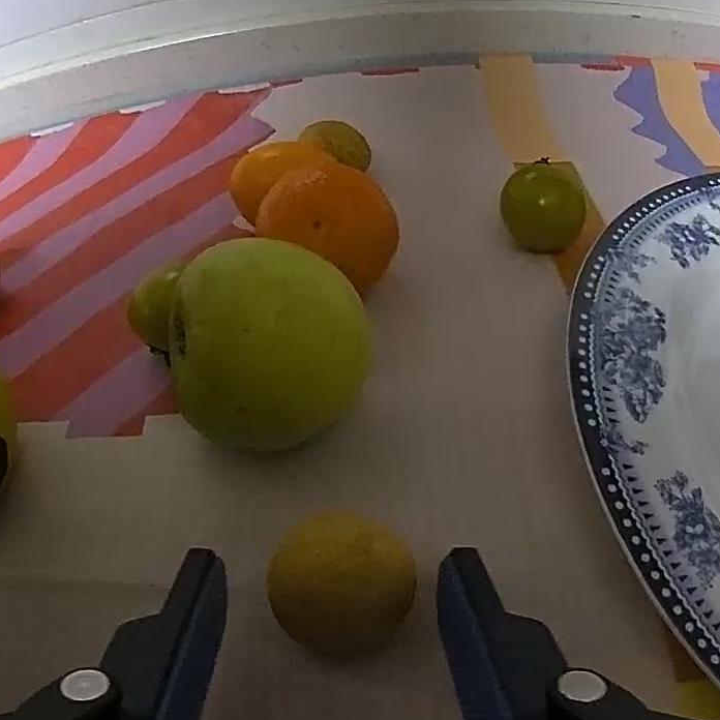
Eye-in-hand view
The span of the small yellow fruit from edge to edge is 3 cm.
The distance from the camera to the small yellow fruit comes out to 12 cm.
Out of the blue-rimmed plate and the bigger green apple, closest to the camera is the bigger green apple.
